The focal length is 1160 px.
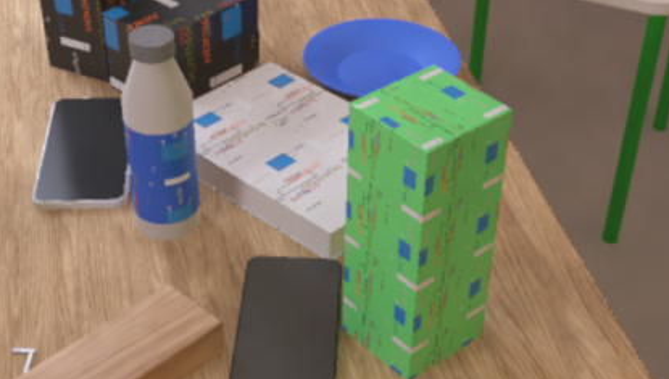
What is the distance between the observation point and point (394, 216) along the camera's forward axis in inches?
27.11

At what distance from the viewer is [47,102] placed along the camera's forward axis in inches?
39.66

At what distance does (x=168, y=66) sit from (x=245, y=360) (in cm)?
20.5

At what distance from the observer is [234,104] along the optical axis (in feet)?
3.152

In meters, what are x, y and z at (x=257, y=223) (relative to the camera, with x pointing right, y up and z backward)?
(-0.058, -0.026, -0.879)

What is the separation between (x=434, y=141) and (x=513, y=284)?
0.707ft

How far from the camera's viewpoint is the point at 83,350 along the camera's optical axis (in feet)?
2.387

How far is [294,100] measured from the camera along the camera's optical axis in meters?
0.966

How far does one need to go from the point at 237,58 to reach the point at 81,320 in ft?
1.082

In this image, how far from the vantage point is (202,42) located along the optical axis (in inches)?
39.04

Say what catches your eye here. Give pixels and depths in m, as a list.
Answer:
- book [278, 154]: 0.905 m
- bottle [160, 137]: 0.806 m

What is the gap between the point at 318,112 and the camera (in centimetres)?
95.3

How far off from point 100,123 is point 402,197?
37.9cm

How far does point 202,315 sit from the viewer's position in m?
0.756

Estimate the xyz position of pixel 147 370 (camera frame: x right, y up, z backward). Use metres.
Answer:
(-0.115, -0.111, -0.715)
